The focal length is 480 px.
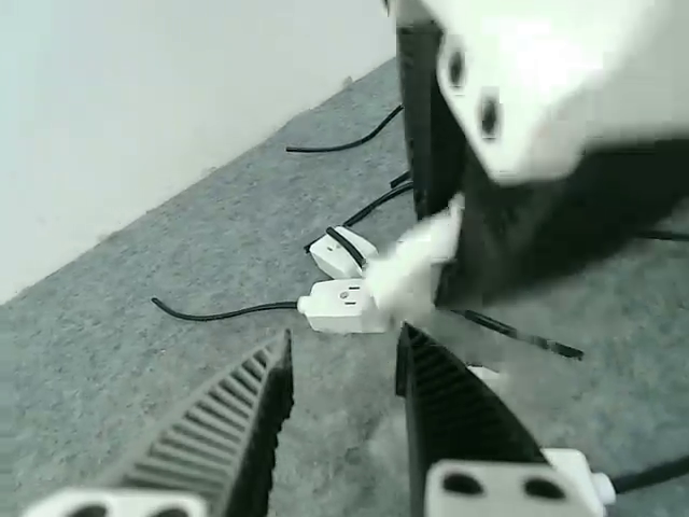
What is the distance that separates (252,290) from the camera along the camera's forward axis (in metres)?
0.35

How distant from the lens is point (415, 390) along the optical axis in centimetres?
10.2

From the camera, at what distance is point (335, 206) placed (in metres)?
0.40

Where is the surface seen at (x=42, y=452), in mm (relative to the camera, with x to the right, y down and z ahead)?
(-181, 117, 294)

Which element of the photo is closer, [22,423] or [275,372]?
[275,372]

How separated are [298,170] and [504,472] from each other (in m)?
0.41

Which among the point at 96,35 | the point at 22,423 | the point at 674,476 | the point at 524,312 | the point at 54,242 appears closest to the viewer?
the point at 674,476

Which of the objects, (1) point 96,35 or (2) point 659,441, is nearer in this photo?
(2) point 659,441

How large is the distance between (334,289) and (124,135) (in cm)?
26.6

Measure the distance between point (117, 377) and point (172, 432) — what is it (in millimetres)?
266

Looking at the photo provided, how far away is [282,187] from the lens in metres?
0.44

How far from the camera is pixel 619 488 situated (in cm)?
20.3

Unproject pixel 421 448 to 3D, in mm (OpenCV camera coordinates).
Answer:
(14, 33, 85)

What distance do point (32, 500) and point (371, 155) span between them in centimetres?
35.1

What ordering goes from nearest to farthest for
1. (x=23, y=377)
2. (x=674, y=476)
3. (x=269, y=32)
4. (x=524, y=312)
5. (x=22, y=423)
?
(x=674, y=476) < (x=524, y=312) < (x=22, y=423) < (x=23, y=377) < (x=269, y=32)

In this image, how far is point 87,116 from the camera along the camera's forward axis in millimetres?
413

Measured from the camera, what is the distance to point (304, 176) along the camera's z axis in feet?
1.47

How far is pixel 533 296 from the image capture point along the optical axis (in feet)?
0.93

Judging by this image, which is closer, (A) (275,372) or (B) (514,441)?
(B) (514,441)

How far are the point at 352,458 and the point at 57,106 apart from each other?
14.14 inches

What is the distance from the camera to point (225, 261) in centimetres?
38.5

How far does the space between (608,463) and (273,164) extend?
37.1 centimetres

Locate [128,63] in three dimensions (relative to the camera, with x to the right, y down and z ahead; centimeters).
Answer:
(-18.2, -16.7, 41.6)
